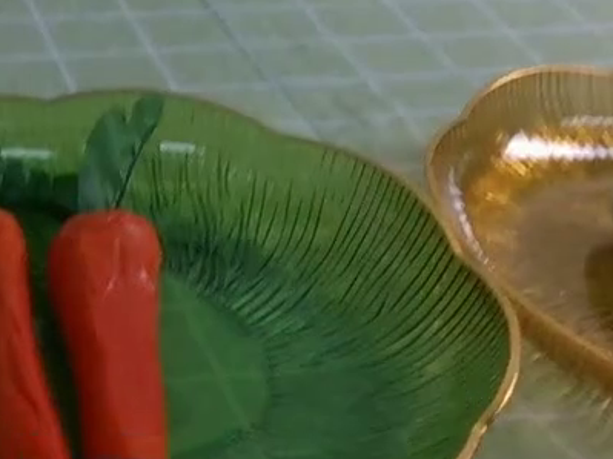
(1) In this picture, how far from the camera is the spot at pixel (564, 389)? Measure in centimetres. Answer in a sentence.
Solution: From the lens, the spot at pixel (564, 389) is about 48.6 centimetres away.
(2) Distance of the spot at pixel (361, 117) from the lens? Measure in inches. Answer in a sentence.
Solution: The camera is separated from the spot at pixel (361, 117) by 24.9 inches.
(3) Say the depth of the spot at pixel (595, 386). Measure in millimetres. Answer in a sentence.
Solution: The distance from the camera to the spot at pixel (595, 386) is 483 millimetres.
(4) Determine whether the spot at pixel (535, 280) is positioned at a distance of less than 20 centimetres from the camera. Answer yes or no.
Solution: No
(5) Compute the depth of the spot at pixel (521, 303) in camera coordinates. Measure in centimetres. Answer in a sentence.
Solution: The distance between the lens and the spot at pixel (521, 303) is 46.5 centimetres.
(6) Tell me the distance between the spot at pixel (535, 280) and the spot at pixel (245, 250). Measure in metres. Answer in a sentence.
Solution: The spot at pixel (535, 280) and the spot at pixel (245, 250) sit about 0.108 metres from each other.
